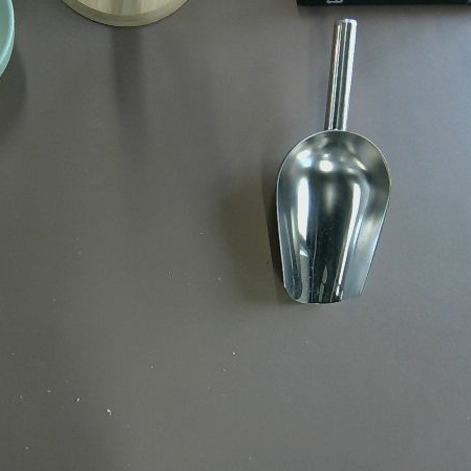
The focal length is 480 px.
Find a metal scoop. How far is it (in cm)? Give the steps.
Location: (334, 182)
Edges: (333, 45), (333, 301)
Apparent span = 301 - 45 = 256 px
Actual span ≈ 21.6 cm
Depth = focal length * actual span / apparent span = 480 * 21.6 / 256 = 40.5 cm
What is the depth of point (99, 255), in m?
0.41
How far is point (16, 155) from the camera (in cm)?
41.6
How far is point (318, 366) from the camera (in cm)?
42.0
